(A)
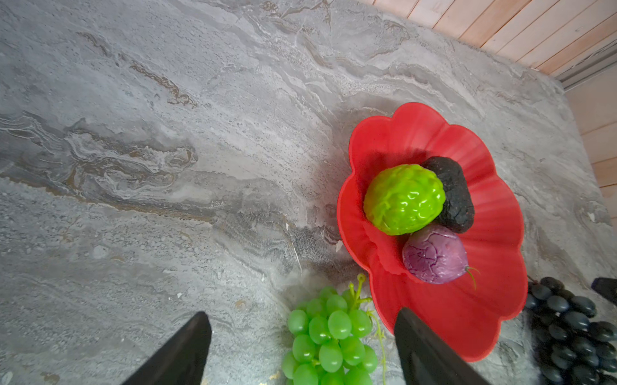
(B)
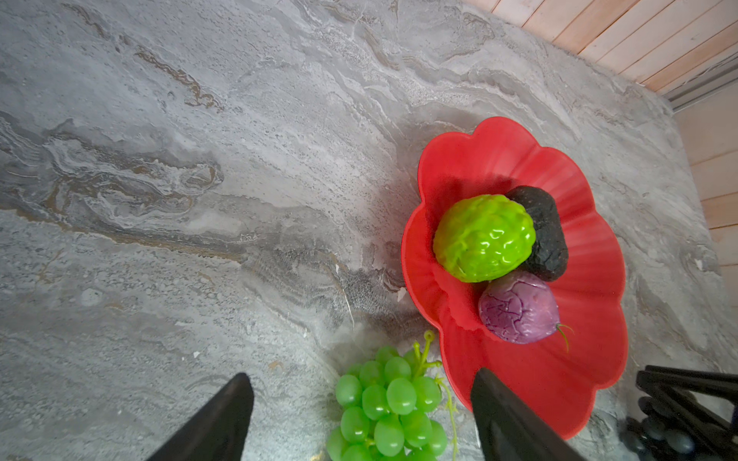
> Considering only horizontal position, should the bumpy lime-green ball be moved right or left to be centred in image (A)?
Left
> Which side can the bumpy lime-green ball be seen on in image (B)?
Right
